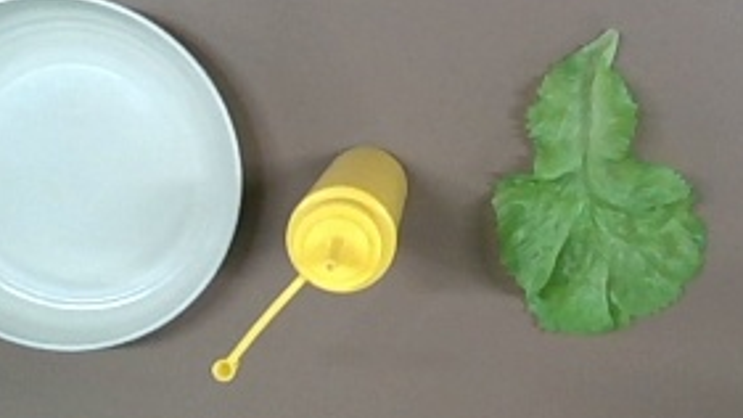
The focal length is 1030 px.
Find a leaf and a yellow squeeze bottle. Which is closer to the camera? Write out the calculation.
Leaf: at (601, 228), depth ≈ 57.5 cm
Yellow squeeze bottle: at (342, 228), depth ≈ 43.5 cm
Depths: 43.5 < 57.5
Closer: yellow squeeze bottle
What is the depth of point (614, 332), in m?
0.60
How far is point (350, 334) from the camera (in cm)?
59.8
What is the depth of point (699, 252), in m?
0.58
